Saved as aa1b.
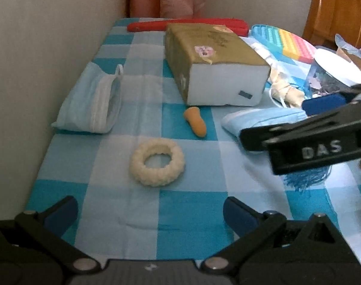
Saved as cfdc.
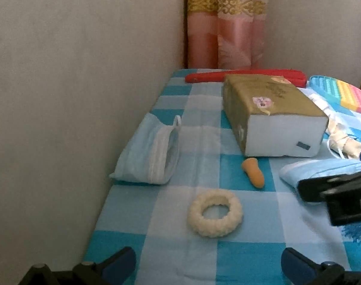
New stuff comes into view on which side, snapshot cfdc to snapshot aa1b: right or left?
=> Right
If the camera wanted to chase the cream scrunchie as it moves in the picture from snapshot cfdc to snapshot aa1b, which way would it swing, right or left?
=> Left
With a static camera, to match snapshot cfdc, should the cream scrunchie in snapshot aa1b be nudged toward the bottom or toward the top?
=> Toward the bottom
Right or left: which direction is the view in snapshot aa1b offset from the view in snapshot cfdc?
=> Right
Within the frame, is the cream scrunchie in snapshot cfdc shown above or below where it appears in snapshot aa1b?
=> Below
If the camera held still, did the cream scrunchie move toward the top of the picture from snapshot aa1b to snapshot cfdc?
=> No
